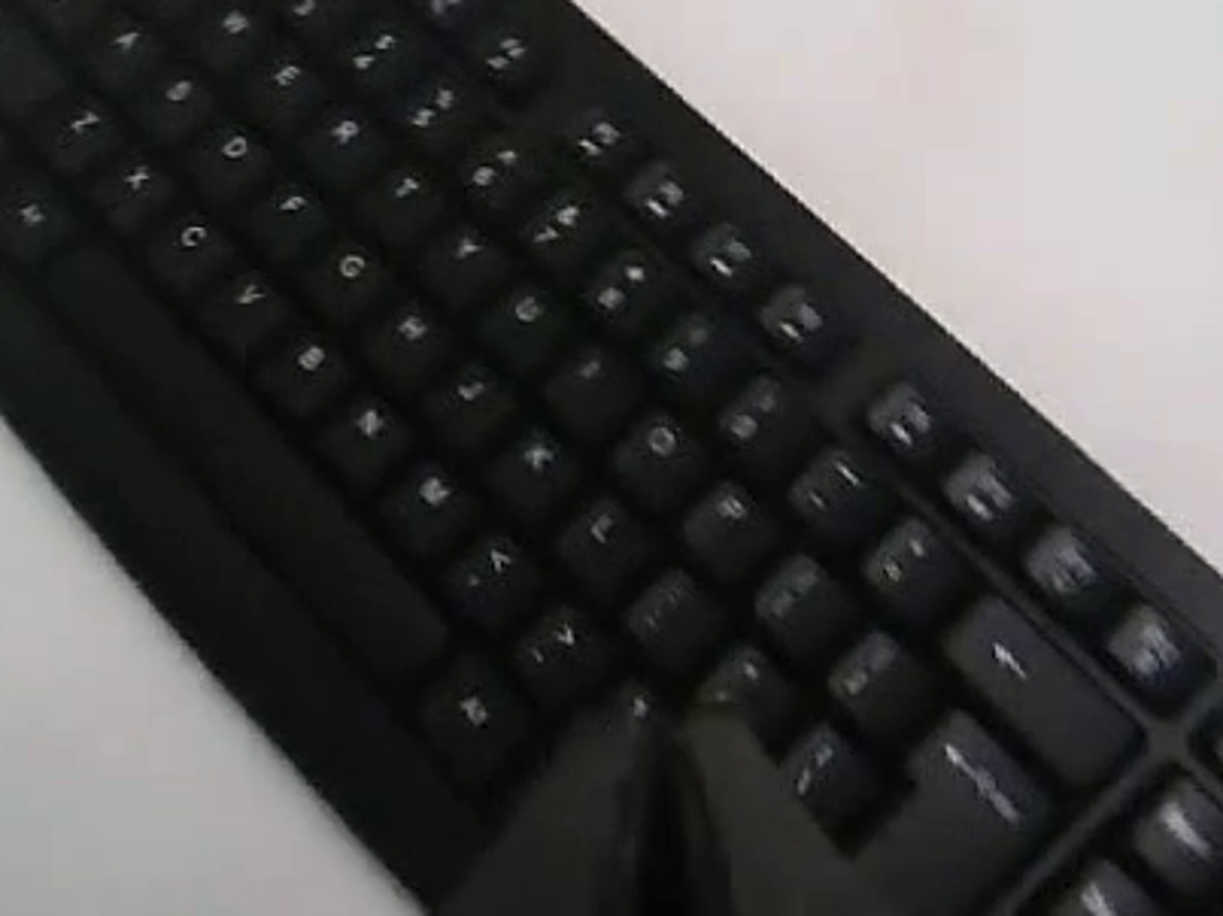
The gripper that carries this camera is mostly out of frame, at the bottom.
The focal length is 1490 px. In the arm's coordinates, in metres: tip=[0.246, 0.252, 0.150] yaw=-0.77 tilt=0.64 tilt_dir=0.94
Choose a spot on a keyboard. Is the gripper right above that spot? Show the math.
Keyboard: pixel (474, 401)
Where the gripper would land: (706, 895)
Offset right in the image ~ -0.045 m
Offset up in the image ~ 0.091 m
Image right, in the arm's axes = (cos(yaw), sin(yaw)) = (cos(-0.77), sin(-0.77)) = (0.718, -0.696)
Image up, in the arm's axes = (-sin(yaw), cos(yaw)) = (0.696, 0.718)
Move = offset right * image right + offset up * image up = -0.045 * (0.718, -0.696) + 0.091 * (0.696, 0.718) = (0.031, 0.097) m
Goal = tip + move = (0.246, 0.252) + (0.031, 0.097) = (0.277, 0.349) m
Length of the move = sqrt(0.031**2 + 0.097**2) = 0.102 m
Lined up (within 0.02 m)? 0.102 >= 0.02, so no
